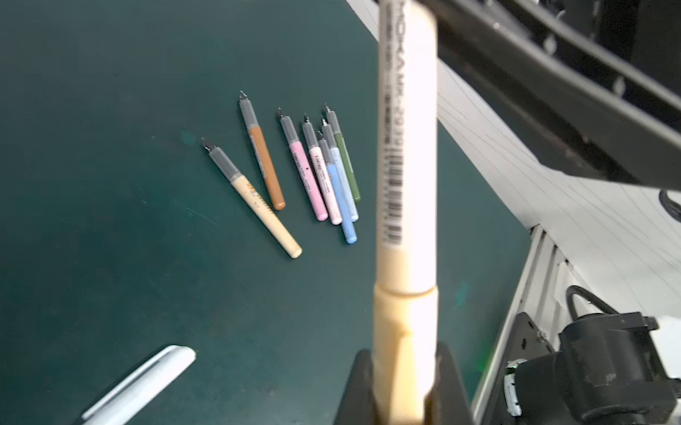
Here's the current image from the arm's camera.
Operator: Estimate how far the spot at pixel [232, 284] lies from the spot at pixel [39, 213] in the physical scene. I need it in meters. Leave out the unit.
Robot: 0.12
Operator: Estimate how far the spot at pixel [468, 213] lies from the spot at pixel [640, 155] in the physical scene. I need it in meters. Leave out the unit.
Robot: 0.46
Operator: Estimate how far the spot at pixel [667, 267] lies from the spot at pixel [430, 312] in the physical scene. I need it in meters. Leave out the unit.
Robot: 0.67
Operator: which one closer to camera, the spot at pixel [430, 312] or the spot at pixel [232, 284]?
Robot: spot at pixel [430, 312]
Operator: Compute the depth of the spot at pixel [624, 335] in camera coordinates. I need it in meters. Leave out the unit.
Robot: 0.30
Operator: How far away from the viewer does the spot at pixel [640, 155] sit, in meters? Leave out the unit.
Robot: 0.06
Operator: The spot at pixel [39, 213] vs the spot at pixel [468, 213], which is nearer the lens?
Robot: spot at pixel [39, 213]
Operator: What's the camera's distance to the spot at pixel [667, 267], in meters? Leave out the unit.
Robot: 0.53
